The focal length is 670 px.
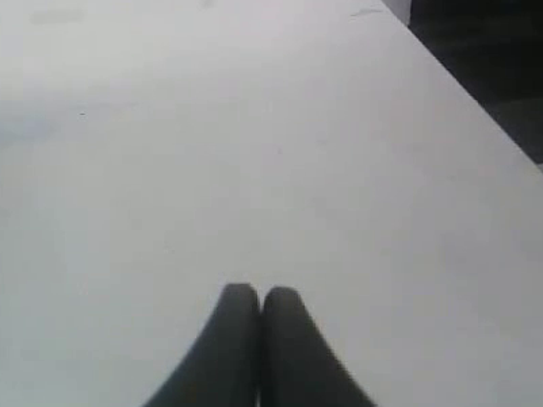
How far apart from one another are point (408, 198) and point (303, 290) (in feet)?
0.315

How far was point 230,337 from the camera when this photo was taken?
0.310 ft

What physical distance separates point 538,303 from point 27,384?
242 millimetres

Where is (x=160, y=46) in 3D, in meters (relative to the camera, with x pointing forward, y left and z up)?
(0.557, 0.094, 0.133)

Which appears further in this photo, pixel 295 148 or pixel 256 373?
pixel 295 148

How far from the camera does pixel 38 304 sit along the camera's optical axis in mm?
341

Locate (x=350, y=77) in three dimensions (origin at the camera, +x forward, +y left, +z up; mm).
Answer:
(509, -60, 97)

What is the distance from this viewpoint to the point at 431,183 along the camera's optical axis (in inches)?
16.02

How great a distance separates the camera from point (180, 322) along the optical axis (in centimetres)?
33.0

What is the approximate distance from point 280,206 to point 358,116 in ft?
0.359

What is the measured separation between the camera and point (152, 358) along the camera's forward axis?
0.315 metres

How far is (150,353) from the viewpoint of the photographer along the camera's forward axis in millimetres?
317

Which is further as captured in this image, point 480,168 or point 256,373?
point 480,168

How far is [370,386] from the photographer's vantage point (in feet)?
0.981

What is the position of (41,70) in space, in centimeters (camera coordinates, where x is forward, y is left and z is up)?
(52.7, 18.4, 10.6)

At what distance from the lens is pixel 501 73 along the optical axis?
195.1 cm

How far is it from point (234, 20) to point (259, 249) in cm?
29.8

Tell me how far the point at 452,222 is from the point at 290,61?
0.215 meters

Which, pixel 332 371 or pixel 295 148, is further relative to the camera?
pixel 295 148

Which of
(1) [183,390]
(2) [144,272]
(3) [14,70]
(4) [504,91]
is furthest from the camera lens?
(4) [504,91]

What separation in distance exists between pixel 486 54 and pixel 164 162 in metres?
1.817

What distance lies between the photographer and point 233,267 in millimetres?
358

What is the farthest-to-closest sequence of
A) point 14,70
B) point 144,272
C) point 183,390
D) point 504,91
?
point 504,91, point 14,70, point 144,272, point 183,390
